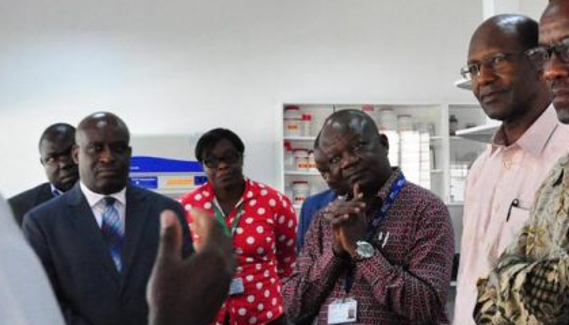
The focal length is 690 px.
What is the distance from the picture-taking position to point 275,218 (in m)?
3.20

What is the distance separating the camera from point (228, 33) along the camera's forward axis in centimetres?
648

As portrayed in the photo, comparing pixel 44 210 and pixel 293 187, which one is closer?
pixel 44 210

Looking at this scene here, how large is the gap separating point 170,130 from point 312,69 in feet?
4.81

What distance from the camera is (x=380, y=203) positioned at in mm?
2034

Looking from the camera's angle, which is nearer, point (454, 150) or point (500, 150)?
point (500, 150)

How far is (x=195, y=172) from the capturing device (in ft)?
19.5

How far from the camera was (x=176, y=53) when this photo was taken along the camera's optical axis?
6.38 meters

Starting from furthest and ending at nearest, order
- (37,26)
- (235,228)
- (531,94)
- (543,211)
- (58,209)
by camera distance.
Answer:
(37,26) → (235,228) → (58,209) → (531,94) → (543,211)

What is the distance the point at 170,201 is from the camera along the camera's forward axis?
2532 mm

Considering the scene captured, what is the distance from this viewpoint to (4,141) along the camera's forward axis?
19.8 feet

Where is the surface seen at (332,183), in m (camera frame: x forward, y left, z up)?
(2.45, -0.17, -0.07)

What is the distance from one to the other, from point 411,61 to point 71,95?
10.6 feet

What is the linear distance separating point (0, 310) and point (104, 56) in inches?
238

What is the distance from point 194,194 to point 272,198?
1.35 ft

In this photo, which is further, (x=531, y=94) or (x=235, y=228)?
(x=235, y=228)

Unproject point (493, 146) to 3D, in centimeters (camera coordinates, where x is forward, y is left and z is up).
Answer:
(189, -56, 4)

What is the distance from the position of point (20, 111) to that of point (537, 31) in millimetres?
5214

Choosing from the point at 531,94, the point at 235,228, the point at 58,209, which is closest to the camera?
the point at 531,94

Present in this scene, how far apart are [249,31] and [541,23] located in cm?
522

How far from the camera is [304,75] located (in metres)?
6.59

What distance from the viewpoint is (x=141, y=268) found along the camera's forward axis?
7.12 ft

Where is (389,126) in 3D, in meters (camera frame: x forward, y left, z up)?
(6.42, -0.96, 0.33)
